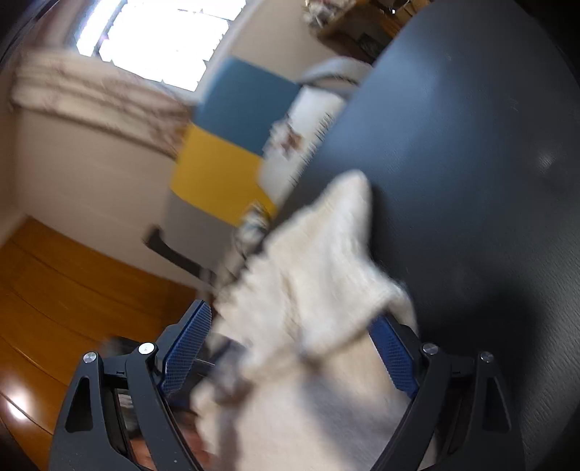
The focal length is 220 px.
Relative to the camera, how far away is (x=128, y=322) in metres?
1.248

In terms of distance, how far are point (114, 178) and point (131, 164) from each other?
198 millimetres

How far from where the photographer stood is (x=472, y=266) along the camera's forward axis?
0.087 m

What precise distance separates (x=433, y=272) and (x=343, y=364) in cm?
8.3

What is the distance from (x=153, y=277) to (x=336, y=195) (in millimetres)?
1946

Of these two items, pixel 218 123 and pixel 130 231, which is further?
pixel 130 231

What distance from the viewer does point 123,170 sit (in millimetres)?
1199

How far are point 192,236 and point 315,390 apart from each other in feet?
4.255

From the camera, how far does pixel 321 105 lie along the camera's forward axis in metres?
0.681

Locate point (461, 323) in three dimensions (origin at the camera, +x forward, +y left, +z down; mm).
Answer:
(82, -90, 42)

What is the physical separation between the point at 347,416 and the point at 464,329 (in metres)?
0.089

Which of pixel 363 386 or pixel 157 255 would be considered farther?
pixel 157 255

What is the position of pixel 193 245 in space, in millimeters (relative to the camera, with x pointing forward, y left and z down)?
(1313, 582, 22)

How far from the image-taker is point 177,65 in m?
0.959

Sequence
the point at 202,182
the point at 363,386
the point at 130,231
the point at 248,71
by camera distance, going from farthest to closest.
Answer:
the point at 130,231 > the point at 202,182 > the point at 248,71 > the point at 363,386

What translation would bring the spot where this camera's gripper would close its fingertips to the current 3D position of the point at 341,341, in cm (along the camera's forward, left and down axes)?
(0.3, -3.5, 2.9)

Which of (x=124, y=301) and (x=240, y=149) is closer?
(x=240, y=149)

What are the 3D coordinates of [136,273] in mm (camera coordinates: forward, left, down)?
(1608, 1314, 277)

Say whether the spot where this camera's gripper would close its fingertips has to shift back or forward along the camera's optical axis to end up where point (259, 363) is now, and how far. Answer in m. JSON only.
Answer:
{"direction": "forward", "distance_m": 0.069}

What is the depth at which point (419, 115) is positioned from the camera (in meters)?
0.149

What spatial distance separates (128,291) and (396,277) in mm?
1916

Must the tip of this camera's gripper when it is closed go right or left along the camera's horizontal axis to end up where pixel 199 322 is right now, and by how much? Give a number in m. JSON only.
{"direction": "left", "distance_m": 0.045}

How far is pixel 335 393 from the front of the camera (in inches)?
4.88

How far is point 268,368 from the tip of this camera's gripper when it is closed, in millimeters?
112

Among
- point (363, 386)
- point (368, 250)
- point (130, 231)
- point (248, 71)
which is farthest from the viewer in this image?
point (130, 231)

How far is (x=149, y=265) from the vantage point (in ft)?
5.447

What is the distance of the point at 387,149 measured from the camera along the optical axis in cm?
18.2
